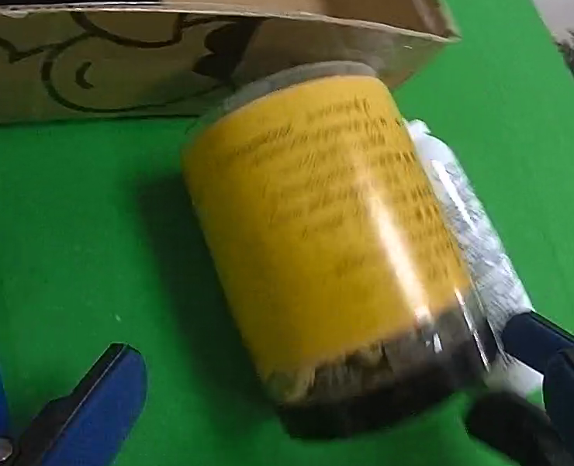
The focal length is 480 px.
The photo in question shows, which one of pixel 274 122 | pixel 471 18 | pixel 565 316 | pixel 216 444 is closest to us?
pixel 274 122

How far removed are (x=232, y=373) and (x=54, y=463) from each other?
119 millimetres

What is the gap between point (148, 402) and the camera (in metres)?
0.165

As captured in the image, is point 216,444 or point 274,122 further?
point 216,444

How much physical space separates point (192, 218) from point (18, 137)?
0.081 m

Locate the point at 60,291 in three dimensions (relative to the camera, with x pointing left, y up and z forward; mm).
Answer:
(83, -22, 160)

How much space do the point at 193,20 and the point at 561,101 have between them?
500mm

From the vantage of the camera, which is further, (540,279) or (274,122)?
(540,279)

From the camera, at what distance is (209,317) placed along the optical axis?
7.44 inches

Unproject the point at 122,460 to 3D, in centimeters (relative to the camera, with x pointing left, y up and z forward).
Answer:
(6.1, -8.3, 15.3)

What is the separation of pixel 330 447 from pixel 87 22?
0.627 feet

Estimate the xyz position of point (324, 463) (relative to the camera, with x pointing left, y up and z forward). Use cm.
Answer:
(-1.4, -10.3, 19.4)

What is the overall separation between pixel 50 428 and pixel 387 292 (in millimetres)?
95

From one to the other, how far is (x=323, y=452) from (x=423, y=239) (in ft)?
0.370

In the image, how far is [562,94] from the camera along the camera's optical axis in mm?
495

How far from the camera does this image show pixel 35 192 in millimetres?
164

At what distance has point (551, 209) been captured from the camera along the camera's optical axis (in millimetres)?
379

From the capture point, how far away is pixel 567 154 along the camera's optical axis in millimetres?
441

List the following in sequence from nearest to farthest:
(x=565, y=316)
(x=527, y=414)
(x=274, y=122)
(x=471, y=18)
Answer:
(x=527, y=414) → (x=274, y=122) → (x=565, y=316) → (x=471, y=18)

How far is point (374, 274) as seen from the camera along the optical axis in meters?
0.134

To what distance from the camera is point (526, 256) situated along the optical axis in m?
0.333

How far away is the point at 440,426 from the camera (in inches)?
9.28

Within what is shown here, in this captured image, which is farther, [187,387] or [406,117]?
[406,117]
